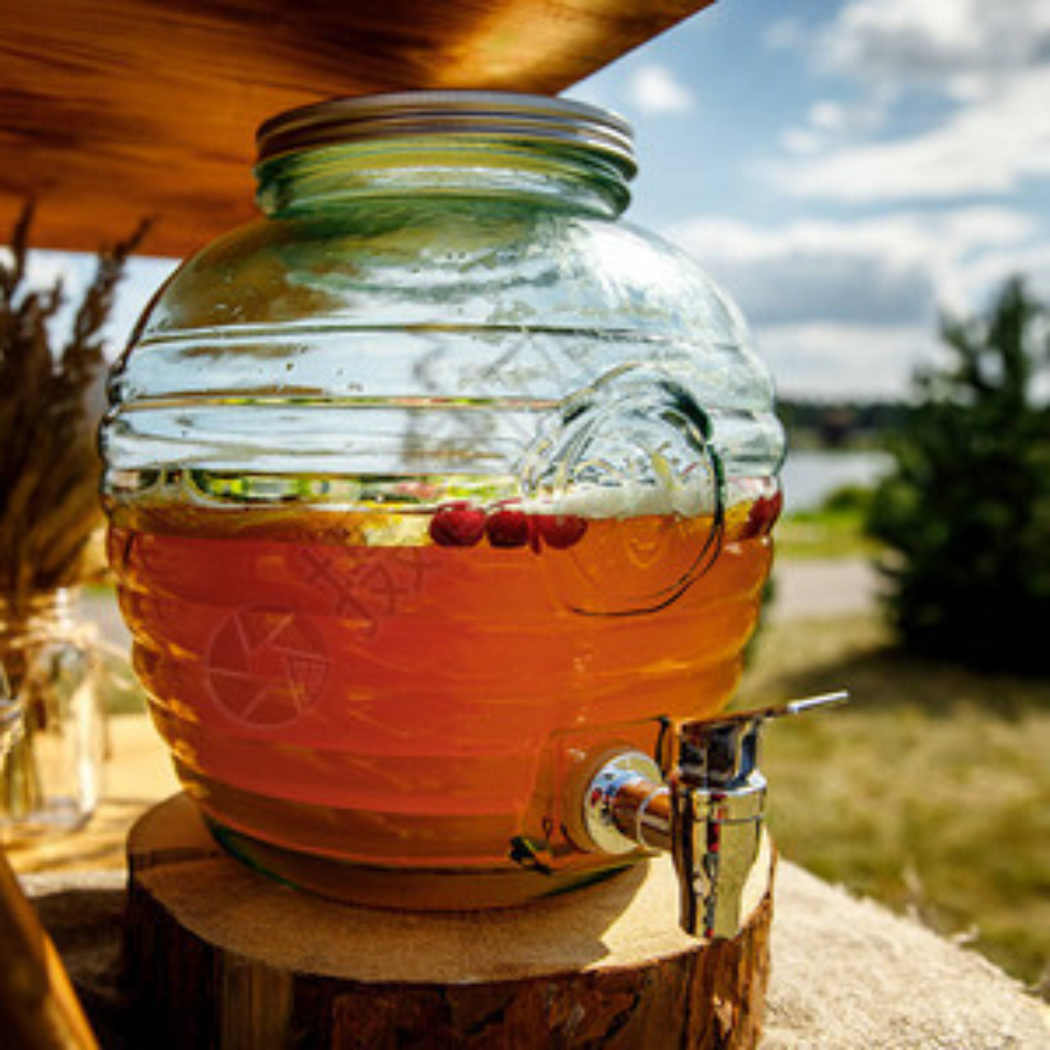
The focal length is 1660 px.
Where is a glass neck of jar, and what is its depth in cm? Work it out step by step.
Position in the image: (446, 173)
Endpoints: (257, 173), (631, 173)
Size in the image = 631 - 257 = 374 px
Real size ≈ 13.4 cm
Distance = focal length · real size / size in the image = 1660 · 13.4 / 374 = 59.5 cm
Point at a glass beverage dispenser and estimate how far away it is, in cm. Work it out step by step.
Position in the image: (439, 498)
Endpoints: (397, 904), (474, 92)
Size in the image = √((474 - 397)² + (904 - 92)²) = 816 px
Real size ≈ 27.5 cm
Distance = focal length · real size / size in the image = 1660 · 27.5 / 816 = 55.9 cm
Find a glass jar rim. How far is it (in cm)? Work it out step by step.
Position in the image: (446, 120)
Endpoints: (264, 124), (631, 127)
Size in the image = √((631 - 264)² + (127 - 124)²) = 367 px
Real size ≈ 12.7 cm
Distance = focal length · real size / size in the image = 1660 · 12.7 / 367 = 57.4 cm
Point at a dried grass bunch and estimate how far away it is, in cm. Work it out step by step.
Position in the image: (26, 442)
Endpoints: (12, 617), (29, 208)
Size in the image = √((29 - 12)² + (617 - 208)²) = 409 px
Real size ≈ 20.6 cm
Distance = focal length · real size / size in the image = 1660 · 20.6 / 409 = 83.6 cm
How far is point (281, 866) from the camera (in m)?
0.59
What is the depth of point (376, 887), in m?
0.57
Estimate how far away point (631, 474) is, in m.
0.55
